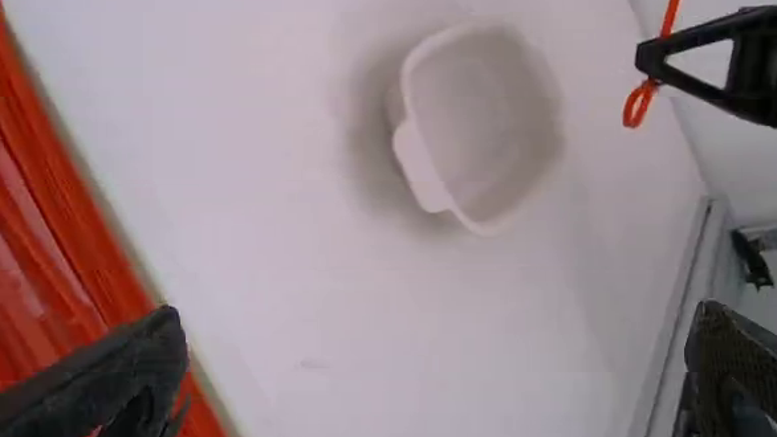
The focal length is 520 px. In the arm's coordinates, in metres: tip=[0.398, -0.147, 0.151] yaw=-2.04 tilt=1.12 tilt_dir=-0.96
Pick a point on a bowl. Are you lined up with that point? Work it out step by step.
Bowl: at (471, 133)
Where the gripper would land if it went straight down: (124, 369)
Error right in the image ≈ 0.223 m
Error up in the image ≈ 0.192 m
Image right, in the arm's axes = (cos(yaw), sin(yaw)) = (cos(-2.04), sin(-2.04)) = (-0.452, -0.892)
Image up, in the arm's axes = (-sin(yaw), cos(yaw)) = (0.892, -0.452)
Move = error right × image right + error up × image up = 0.223 × (-0.452, -0.892) + 0.192 × (0.892, -0.452) = (0.070, -0.286) m
Goal = tip + move = (0.398, -0.147) + (0.070, -0.286) = (0.468, -0.433) m
Distance to move = √(0.070² + (-0.286)²) = 0.294 m
Lined up (within 0.02 m)? 0.294 ≥ 0.02, so no
